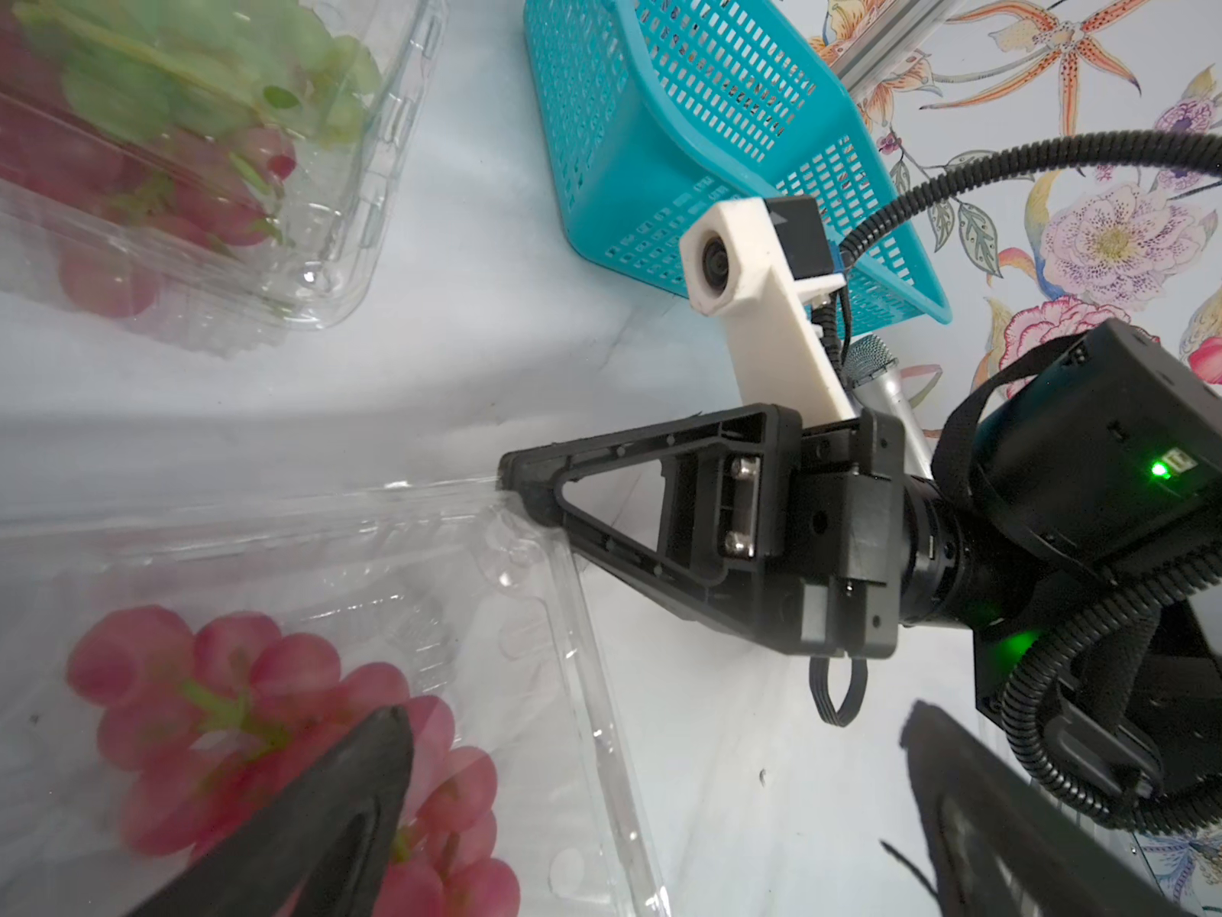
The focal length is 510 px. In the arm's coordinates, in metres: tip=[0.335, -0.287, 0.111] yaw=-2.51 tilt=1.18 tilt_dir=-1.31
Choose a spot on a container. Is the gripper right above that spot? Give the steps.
Container: pixel (169, 144)
Spot straight below the gripper: (446, 763)
Error right in the image: about -0.116 m
Error up in the image: about 0.119 m
Image right, in the arm's axes = (cos(yaw), sin(yaw)) = (cos(-2.51), sin(-2.51)) = (-0.807, -0.590)
Image up, in the arm's axes = (-sin(yaw), cos(yaw)) = (0.590, -0.807)
Move = error right * image right + error up * image up = -0.116 * (-0.807, -0.590) + 0.119 * (0.590, -0.807) = (0.164, -0.028) m
New position = tip + move = (0.335, -0.287) + (0.164, -0.028) = (0.499, -0.315) m
Distance to move = sqrt(0.164^2 + (-0.028)^2) = 0.166 m
Lined up (within 0.02 m)? 0.166 >= 0.02, so no
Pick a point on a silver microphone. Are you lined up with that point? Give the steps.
Silver microphone: pixel (872, 367)
Spot straight below the gripper: (446, 763)
Error right in the image: about 0.305 m
Error up in the image: about 0.295 m
Image right, in the arm's axes = (cos(yaw), sin(yaw)) = (cos(-2.51), sin(-2.51)) = (-0.807, -0.590)
Image up, in the arm's axes = (-sin(yaw), cos(yaw)) = (0.590, -0.807)
Move = error right * image right + error up * image up = 0.305 * (-0.807, -0.590) + 0.295 * (0.590, -0.807) = (-0.072, -0.418) m
New position = tip + move = (0.335, -0.287) + (-0.072, -0.418) = (0.263, -0.705) m
Distance to move = sqrt((-0.072)^2 + (-0.418)^2) = 0.424 m
Lined up (within 0.02 m)? 0.424 >= 0.02, so no
